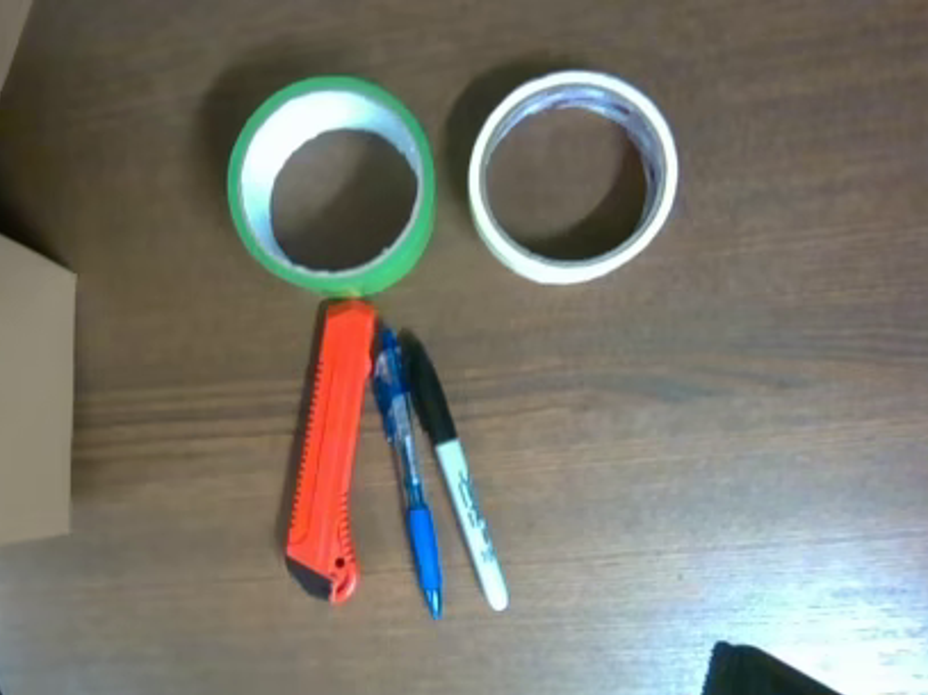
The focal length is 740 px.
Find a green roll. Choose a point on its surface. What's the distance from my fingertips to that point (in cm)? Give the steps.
Where the fingertips would meet: at (356, 679), depth: about 9.5 cm
Green roll: at (327, 103), depth: about 32.9 cm
Forward = object depth - fingertip depth = 32.9 - 9.5 = 23.4 cm
Right of the fingertips: about -1.4 cm
Down from the fingertips: about -17.0 cm
Total distance = sqrt(forward^2 + right^2 + down^2) = sqrt(23.4^2 + (-1.4)^2 + (-17.0)^2) = 29.0 cm
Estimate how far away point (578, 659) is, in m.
0.37
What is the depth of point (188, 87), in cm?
37.5
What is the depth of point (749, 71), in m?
0.34
